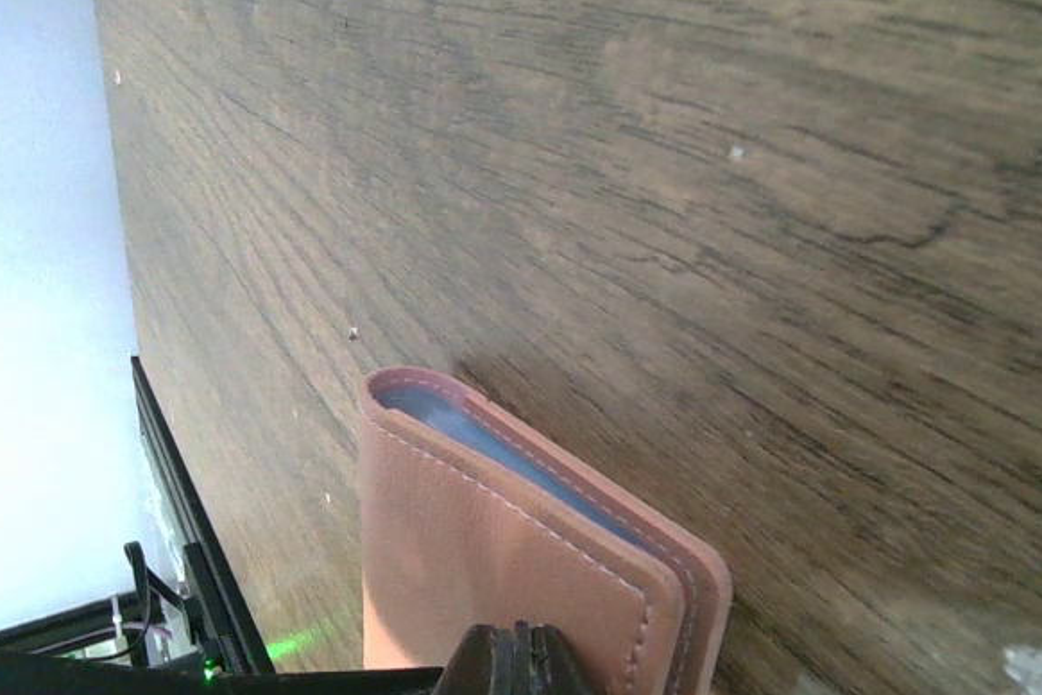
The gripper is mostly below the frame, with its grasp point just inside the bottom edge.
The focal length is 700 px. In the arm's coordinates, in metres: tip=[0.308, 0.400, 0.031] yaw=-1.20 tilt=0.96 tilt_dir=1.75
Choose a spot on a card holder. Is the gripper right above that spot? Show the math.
Card holder: pixel (495, 529)
Spot straight below the gripper: (614, 621)
Error right in the picture ≈ -0.007 m
Error up in the picture ≈ 0.017 m
Picture right, in the arm's axes = (cos(yaw), sin(yaw)) = (cos(-1.20), sin(-1.20)) = (0.362, -0.932)
Picture up, in the arm's axes = (-sin(yaw), cos(yaw)) = (0.932, 0.362)
Move = error right × picture right + error up × picture up = -0.007 × (0.362, -0.932) + 0.017 × (0.932, 0.362) = (0.013, 0.013) m
Goal = tip + move = (0.308, 0.400) + (0.013, 0.013) = (0.321, 0.413) m
Length of the move = √(0.013² + 0.013²) = 0.018 m
Lined up (within 0.02 m)? 0.018 < 0.02, so yes
